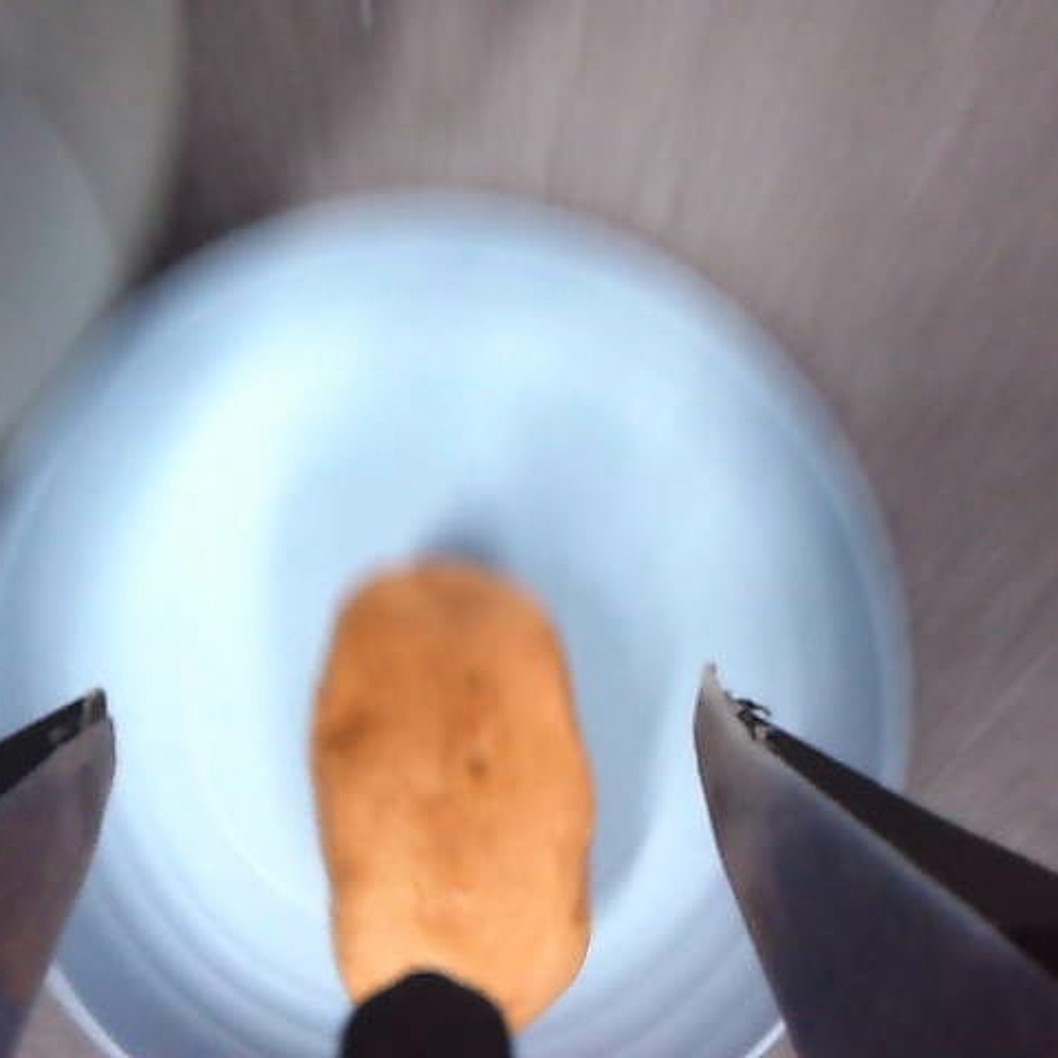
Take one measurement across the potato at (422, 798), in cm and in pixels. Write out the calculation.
True size ≈ 5.1 cm
Opposite edges: (316, 808), (593, 783)
Apparent size = √((593 − 316)² + (808 − 783)²) = 278 px
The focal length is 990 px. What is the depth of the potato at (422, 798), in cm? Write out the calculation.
Distance from the camera = focal length × true size ÷ apparent size = 990 × 5.1 ÷ 278 = 18.2 cm
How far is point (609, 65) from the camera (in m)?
0.247
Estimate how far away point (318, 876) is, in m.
0.227
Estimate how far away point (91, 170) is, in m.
0.198
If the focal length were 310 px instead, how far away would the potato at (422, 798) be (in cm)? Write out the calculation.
Distance from the camera = focal length × true size ÷ apparent size = 310 × 5.1 ÷ 278 = 5.7 cm
